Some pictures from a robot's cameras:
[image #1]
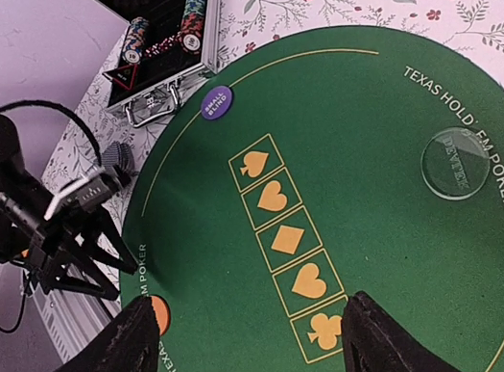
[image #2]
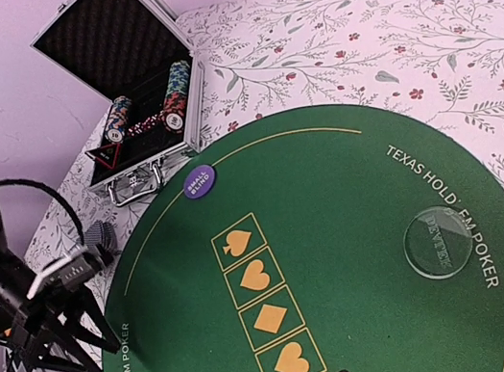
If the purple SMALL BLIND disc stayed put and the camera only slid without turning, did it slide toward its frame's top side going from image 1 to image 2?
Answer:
Yes
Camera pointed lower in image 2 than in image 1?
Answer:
No
